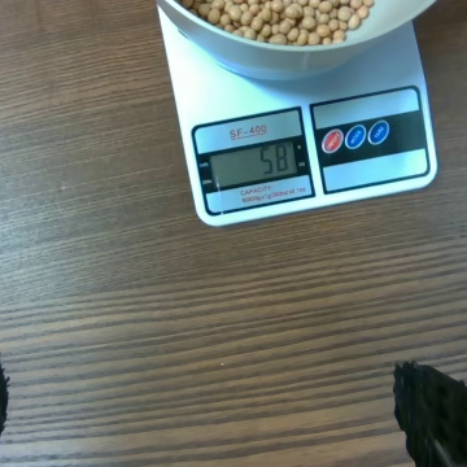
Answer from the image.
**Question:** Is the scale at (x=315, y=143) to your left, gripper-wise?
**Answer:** No

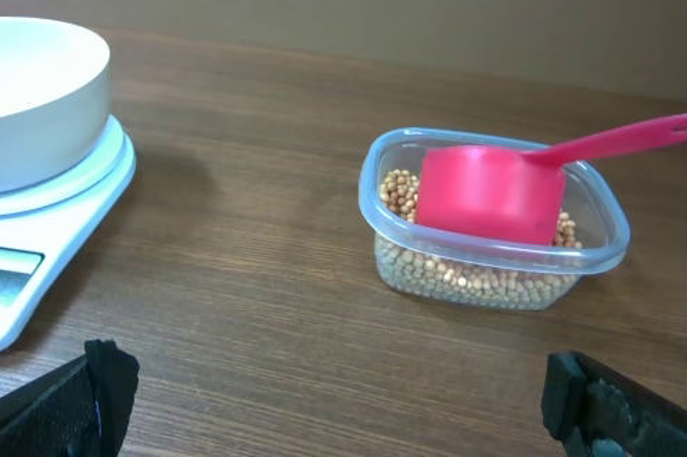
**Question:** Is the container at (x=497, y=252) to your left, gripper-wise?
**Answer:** No

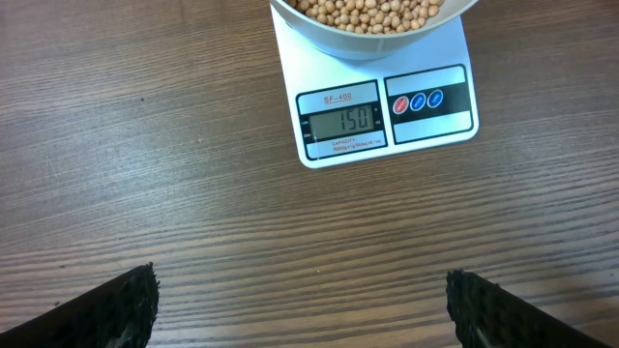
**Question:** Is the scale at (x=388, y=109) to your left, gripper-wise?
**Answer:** No

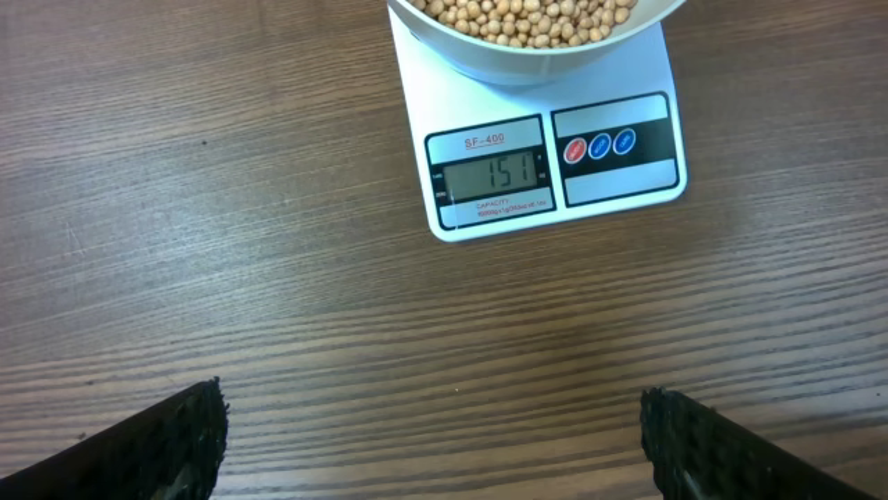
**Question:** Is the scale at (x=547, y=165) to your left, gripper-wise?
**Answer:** No

